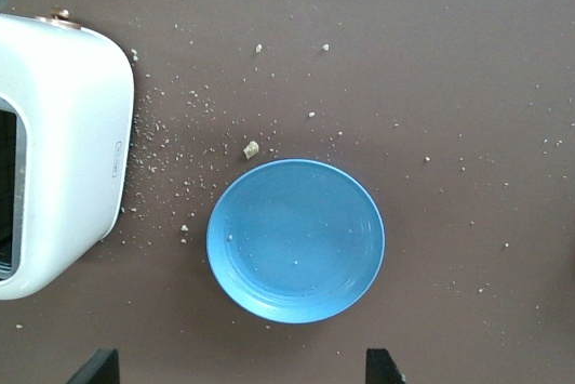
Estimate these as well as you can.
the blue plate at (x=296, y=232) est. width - 8 inches
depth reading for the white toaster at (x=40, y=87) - 11 inches
